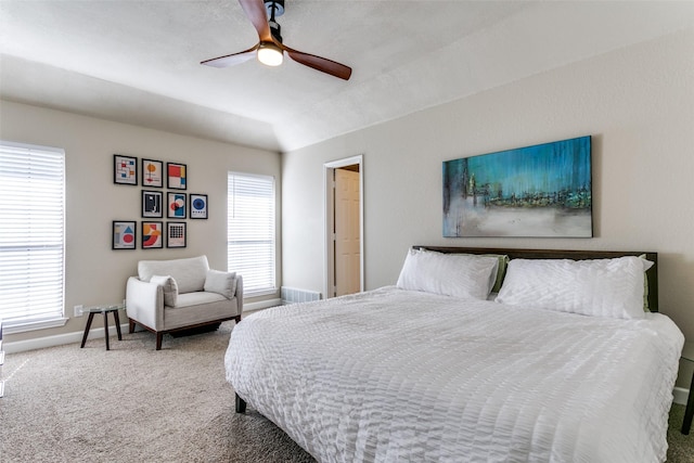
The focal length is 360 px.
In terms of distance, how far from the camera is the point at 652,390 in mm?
1441

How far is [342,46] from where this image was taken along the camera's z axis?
10.1ft

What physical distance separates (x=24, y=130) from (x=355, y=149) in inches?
138

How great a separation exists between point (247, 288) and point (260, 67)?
3186 millimetres

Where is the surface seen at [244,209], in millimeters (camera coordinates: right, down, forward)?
(-1544, -327, 5375)

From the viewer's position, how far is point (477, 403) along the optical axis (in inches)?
45.5

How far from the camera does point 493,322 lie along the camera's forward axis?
6.94ft

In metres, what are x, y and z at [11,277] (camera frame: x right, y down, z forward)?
(-3.37, 0.46, 3.58)

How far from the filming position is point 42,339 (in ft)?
12.1

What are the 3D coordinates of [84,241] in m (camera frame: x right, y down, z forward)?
(-2.92, 0.11, 3.96)

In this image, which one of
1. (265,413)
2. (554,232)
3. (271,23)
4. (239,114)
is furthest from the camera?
(239,114)

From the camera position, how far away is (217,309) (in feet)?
13.3

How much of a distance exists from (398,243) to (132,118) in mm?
3458

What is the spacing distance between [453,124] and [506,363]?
2790mm

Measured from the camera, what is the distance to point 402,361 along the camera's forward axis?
57.7 inches

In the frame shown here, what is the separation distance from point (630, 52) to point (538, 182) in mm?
1082

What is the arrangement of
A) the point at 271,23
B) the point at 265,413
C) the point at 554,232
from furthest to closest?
the point at 554,232, the point at 271,23, the point at 265,413

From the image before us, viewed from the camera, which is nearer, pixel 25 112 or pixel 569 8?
pixel 569 8

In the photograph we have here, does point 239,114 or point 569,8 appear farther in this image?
point 239,114

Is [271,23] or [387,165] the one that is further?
[387,165]

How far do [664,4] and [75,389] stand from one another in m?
4.94

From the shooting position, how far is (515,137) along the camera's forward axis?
3.21 m

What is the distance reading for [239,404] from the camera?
234cm
